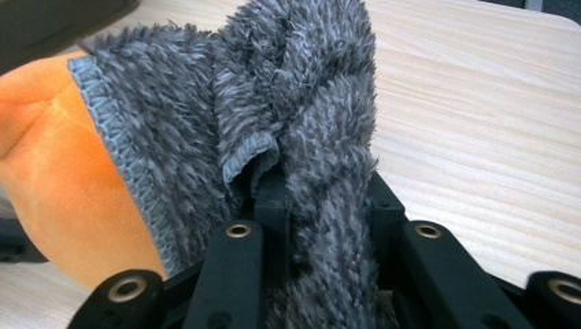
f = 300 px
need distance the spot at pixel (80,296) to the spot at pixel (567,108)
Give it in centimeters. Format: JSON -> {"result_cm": 38.6}
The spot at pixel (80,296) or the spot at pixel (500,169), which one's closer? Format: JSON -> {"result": "spot at pixel (80,296)"}
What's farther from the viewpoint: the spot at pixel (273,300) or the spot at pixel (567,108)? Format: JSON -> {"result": "spot at pixel (567,108)"}
